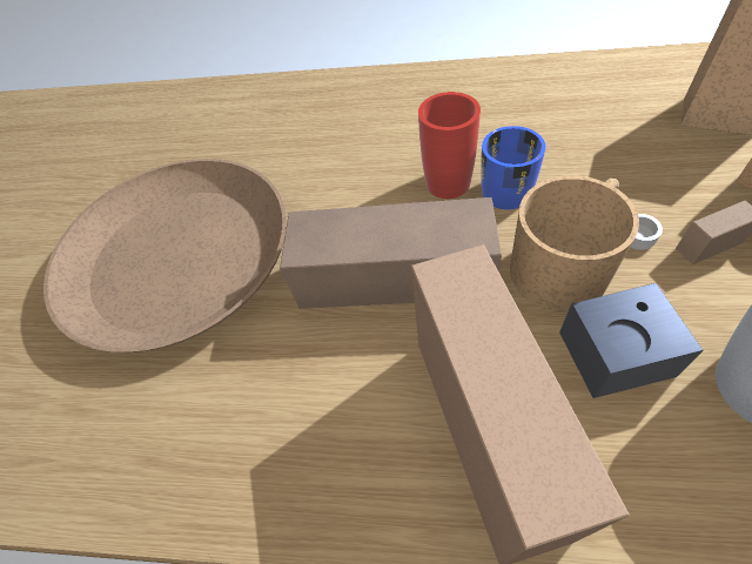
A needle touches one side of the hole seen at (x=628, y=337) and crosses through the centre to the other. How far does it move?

3.0 cm.

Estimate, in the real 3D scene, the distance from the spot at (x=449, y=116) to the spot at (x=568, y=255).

20.1 cm.

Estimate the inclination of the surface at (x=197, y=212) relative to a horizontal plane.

0 deg.

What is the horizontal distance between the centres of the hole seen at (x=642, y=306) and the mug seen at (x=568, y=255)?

7.7 cm.

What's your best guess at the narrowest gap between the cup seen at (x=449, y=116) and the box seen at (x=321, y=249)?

5.9 cm.

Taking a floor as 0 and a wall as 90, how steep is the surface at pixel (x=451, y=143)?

89 deg.

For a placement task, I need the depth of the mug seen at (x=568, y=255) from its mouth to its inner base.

7.1 cm.

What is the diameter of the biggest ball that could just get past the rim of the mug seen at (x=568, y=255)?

8.0 cm.

